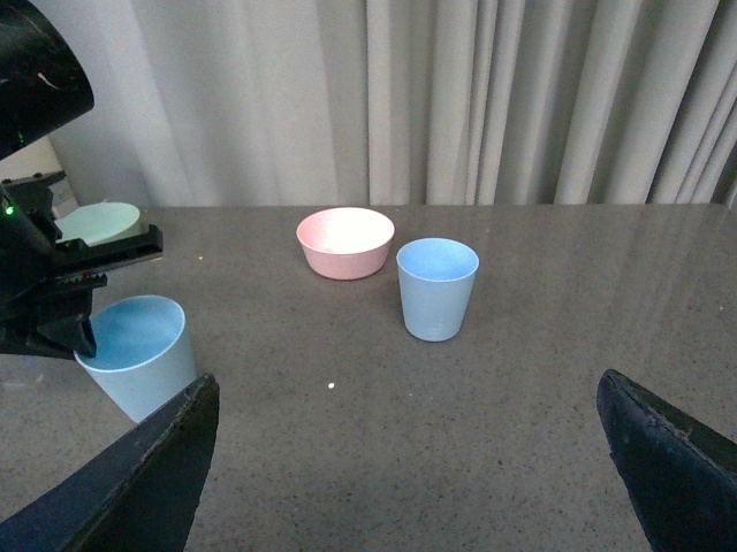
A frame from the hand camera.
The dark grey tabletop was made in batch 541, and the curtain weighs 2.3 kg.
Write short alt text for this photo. Black gripper holding a cup at a grey table with pastel cups and a curtain behind.
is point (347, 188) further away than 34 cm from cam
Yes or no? Yes.
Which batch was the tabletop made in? The tabletop was made in batch 541.
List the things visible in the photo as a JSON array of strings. ["black robot gripper", "light blue cup at the gripper", "light blue cup standing on the table", "pink cup or bowl", "pale green cup or bowl", "dark grey tabletop", "pale curtain", "dark shapes at the lower corners"]
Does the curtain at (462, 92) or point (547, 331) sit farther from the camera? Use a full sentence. Measured from the camera, the farther of the curtain at (462, 92) and point (547, 331) is the curtain at (462, 92).
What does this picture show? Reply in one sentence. A black robot gripper reaches in from the left and holds a light blue cup over a dark grey tabletop, with a few other pastel cups or bowls on it and a pale curtain behind.
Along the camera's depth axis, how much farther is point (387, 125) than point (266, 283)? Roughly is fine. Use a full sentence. The distance from the camera to point (387, 125) minus the distance to point (266, 283) comes out to 10 cm.
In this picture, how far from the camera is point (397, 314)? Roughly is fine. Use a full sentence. From where the picture was taken, point (397, 314) is about 50 cm away.
